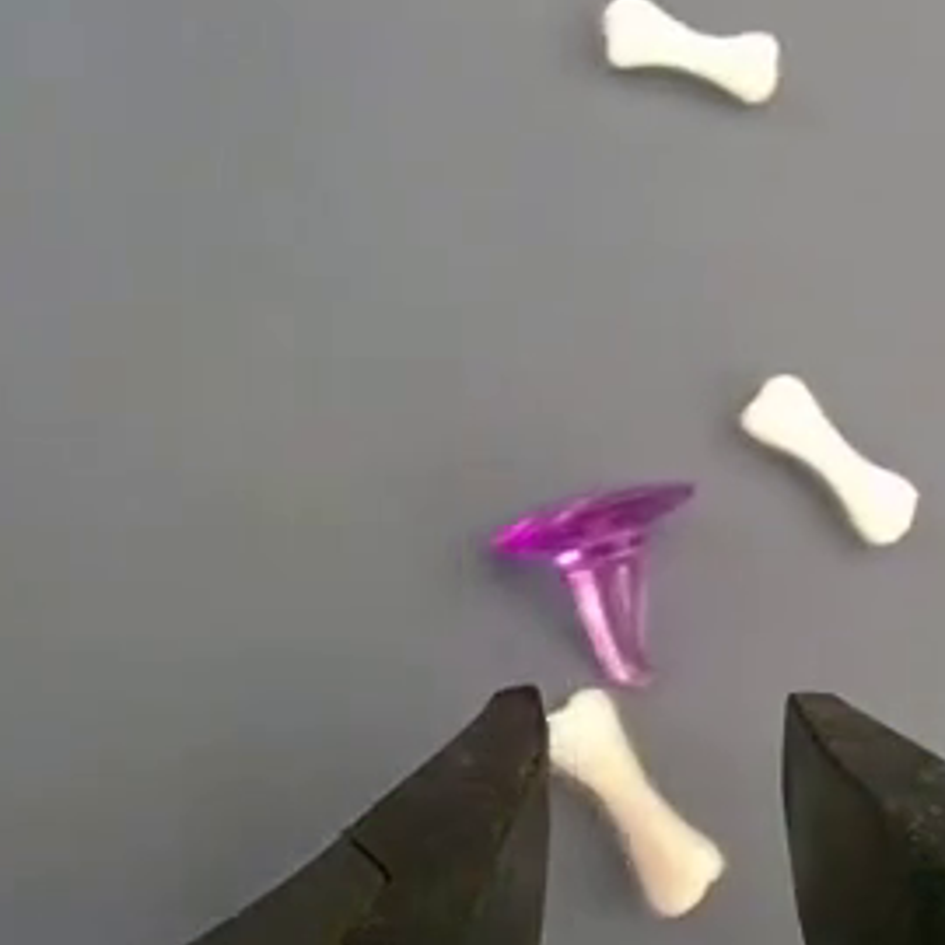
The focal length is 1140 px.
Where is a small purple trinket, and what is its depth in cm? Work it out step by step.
Position in the image: (582, 533)
Endpoints: (496, 548), (646, 582)
Span in the image = √((646 − 496)² + (582 − 548)²) = 154 px
Real span ≈ 1.8 cm
Distance = focal length × real span ÷ span in the image = 1140 × 1.8 ÷ 154 = 13.3 cm
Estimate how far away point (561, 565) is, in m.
0.12
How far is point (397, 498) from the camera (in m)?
0.12
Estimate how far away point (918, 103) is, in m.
0.17
